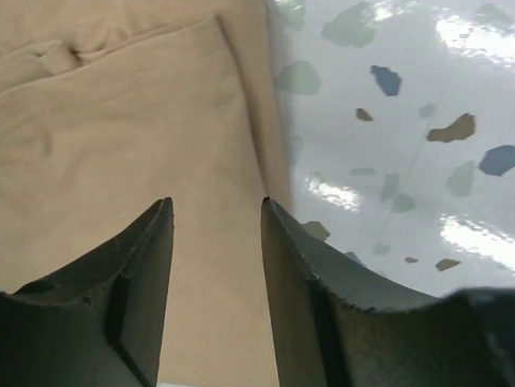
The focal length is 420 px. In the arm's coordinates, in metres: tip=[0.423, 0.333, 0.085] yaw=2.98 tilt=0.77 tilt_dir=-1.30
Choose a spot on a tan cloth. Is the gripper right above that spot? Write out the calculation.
Tan cloth: pixel (80, 116)
Where the gripper would land: (267, 169)
Gap right in the image ≈ -0.102 m
Gap up in the image ≈ 0.024 m
Image right, in the arm's axes = (cos(yaw), sin(yaw)) = (cos(2.98), sin(2.98)) = (-0.987, 0.161)
Image up, in the arm's axes = (-sin(yaw), cos(yaw)) = (-0.161, -0.987)
Move = gap right × image right + gap up × image up = -0.102 × (-0.987, 0.161) + 0.024 × (-0.161, -0.987) = (0.097, -0.040) m
New position = tip + move = (0.423, 0.333) + (0.097, -0.040) = (0.520, 0.293) m
Length of the move = √(0.097² + (-0.040)²) = 0.105 m
Lined up (within 0.02 m)? 0.105 ≥ 0.02, so no
